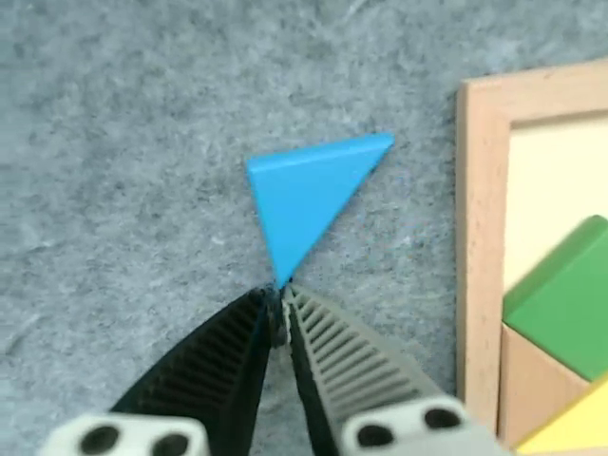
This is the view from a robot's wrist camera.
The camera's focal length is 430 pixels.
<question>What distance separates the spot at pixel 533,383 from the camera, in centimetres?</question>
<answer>Somewhere near 12.0 cm.</answer>
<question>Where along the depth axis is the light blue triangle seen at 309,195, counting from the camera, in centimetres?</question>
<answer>Approximately 9.9 cm.</answer>
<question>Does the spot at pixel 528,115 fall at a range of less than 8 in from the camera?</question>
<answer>yes</answer>
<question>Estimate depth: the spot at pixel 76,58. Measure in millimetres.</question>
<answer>I'd estimate 99 mm.</answer>
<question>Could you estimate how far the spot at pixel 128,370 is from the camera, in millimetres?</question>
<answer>I'd estimate 133 mm.</answer>
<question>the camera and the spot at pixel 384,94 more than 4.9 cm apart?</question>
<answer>yes</answer>
